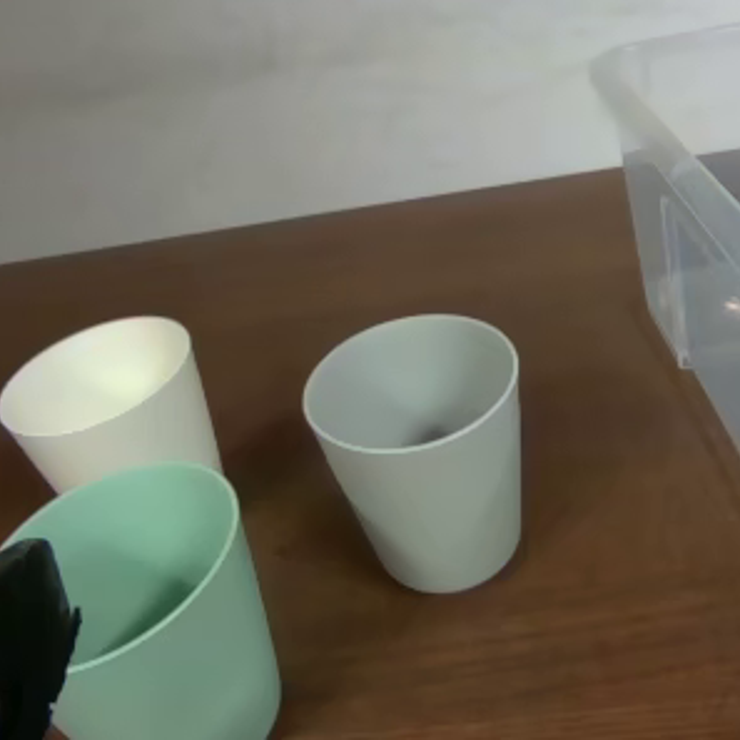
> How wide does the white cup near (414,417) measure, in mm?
65
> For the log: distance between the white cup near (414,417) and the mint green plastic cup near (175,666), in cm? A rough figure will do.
14
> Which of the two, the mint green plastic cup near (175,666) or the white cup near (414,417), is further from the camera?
white cup
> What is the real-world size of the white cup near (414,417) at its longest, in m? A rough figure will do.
0.10
